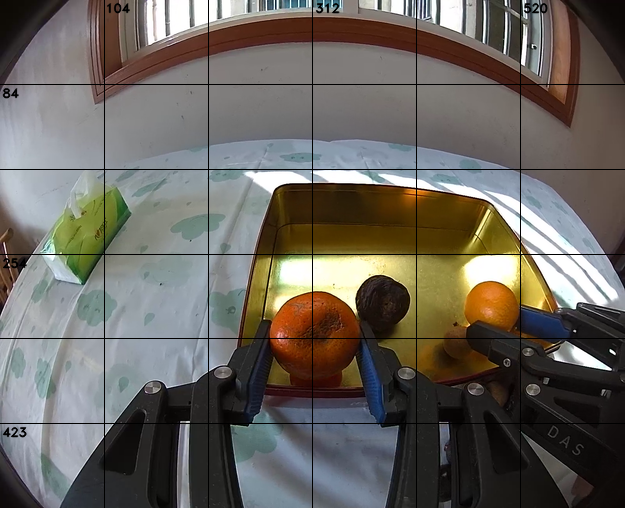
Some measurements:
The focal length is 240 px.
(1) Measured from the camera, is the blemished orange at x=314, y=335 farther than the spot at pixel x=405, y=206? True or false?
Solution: false
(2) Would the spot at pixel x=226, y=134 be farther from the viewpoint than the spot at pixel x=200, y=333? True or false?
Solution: true
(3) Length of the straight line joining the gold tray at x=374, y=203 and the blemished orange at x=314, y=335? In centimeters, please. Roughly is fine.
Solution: approx. 17 cm
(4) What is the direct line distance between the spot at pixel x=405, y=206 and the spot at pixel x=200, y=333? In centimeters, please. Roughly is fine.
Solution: approx. 22 cm
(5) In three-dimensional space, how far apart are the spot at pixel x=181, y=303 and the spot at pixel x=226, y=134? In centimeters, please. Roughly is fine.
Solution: approx. 51 cm
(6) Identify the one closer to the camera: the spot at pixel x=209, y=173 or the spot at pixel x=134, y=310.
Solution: the spot at pixel x=134, y=310
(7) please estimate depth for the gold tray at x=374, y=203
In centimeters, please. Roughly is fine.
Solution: approx. 23 cm
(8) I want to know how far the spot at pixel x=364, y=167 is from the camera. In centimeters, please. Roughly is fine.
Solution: approx. 34 cm
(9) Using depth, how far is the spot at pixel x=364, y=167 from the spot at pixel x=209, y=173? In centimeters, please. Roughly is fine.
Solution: approx. 25 cm
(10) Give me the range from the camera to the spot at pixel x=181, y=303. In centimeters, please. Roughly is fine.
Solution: approx. 18 cm
